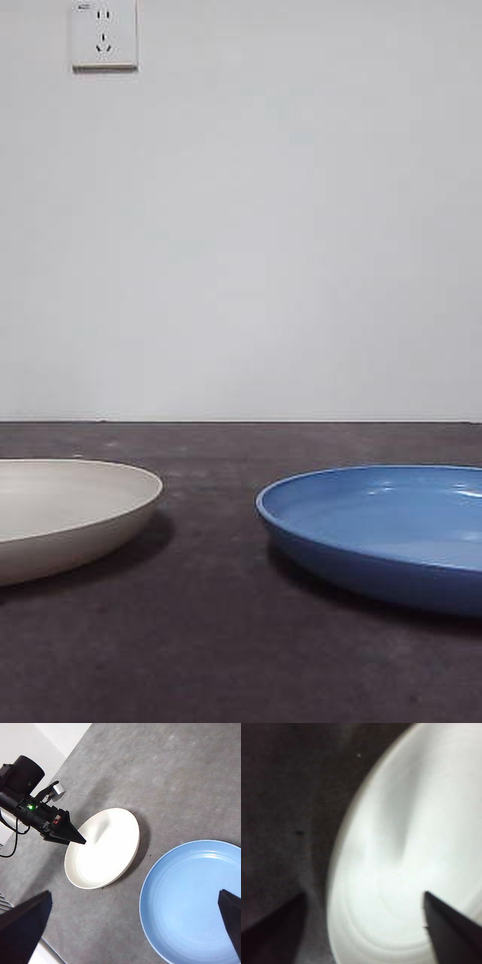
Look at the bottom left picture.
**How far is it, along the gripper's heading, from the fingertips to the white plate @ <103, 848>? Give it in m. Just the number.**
0.379

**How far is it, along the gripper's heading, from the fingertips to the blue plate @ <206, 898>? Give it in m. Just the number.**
0.195

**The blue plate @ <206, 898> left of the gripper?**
No

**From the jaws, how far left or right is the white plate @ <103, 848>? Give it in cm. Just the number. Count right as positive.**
-7.4

